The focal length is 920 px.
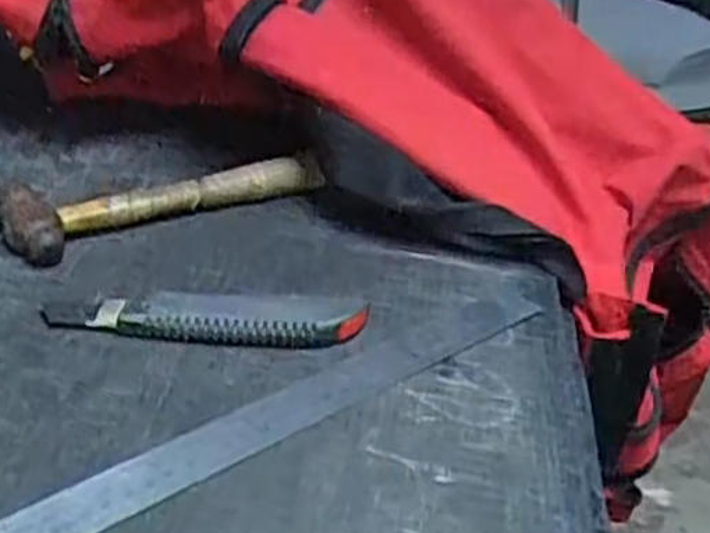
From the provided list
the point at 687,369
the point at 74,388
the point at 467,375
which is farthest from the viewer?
the point at 687,369

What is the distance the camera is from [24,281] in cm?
51.3

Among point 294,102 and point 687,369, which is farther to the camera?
point 687,369

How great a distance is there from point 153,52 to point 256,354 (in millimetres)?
271

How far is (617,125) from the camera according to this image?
798mm

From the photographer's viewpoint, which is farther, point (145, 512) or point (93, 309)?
point (93, 309)

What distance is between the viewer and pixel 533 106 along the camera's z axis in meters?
0.77

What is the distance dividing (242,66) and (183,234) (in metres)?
0.12

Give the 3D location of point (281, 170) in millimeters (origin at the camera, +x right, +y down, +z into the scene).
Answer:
(-49, -65, 619)

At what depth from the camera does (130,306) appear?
1.562ft

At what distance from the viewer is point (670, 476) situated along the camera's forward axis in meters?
1.60

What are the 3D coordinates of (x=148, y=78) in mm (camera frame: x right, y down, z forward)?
(-149, -136, 661)

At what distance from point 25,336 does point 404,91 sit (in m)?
0.35

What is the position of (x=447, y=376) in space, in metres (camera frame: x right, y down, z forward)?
(0.047, 0.056, 0.472)

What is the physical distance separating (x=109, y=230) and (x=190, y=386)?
0.16 m

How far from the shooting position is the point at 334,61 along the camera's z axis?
68.2 centimetres

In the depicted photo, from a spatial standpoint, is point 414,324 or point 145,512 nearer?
point 145,512

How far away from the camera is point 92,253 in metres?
0.54

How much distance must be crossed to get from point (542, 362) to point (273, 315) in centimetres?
14.7

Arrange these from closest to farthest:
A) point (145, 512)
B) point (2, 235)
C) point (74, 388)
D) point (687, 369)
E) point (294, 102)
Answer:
point (145, 512)
point (74, 388)
point (2, 235)
point (294, 102)
point (687, 369)

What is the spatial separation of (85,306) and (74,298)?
0.01 metres

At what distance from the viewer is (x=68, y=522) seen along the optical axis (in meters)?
0.36

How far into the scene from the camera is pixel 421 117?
71.5 centimetres
